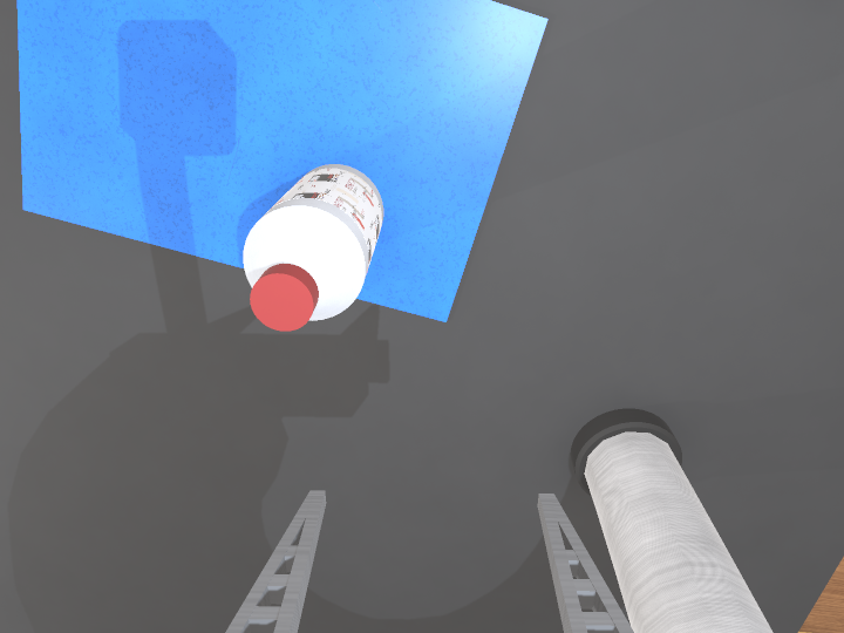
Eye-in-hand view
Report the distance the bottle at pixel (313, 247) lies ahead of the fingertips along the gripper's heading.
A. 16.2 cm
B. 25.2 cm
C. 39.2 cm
A.
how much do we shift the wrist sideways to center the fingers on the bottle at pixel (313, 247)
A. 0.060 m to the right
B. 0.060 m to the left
B.
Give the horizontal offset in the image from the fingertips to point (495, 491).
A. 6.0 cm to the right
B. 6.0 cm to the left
A.
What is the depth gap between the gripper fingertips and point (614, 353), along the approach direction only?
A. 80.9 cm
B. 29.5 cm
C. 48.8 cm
B.
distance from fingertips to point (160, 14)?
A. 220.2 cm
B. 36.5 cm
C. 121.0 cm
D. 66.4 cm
B.
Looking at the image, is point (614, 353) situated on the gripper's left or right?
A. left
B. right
B.
